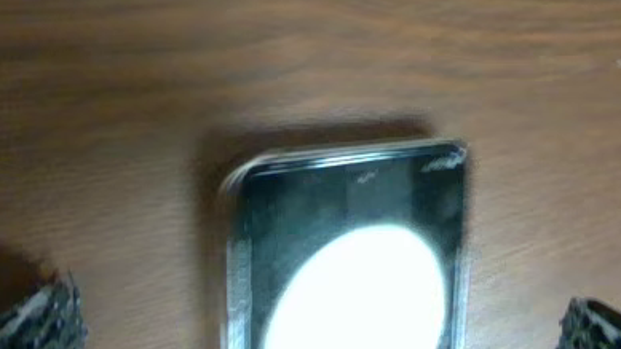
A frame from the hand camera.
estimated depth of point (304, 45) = 12 cm
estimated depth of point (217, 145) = 11 cm
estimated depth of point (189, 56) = 11 cm
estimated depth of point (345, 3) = 12 cm
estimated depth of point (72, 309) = 10 cm
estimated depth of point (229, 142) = 12 cm
